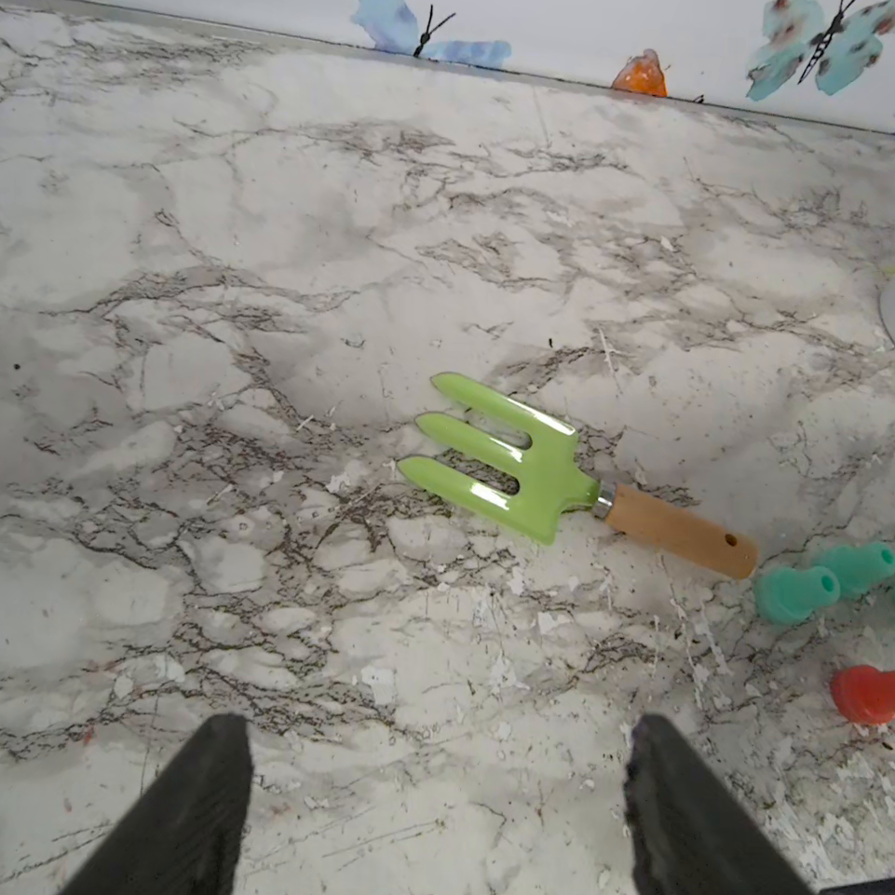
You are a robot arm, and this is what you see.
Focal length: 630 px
Please estimate the fingertips' distance from the green hand fork near (555, 486). Roughly is fine. Tell me briefly. -> I'd put it at 25 centimetres.
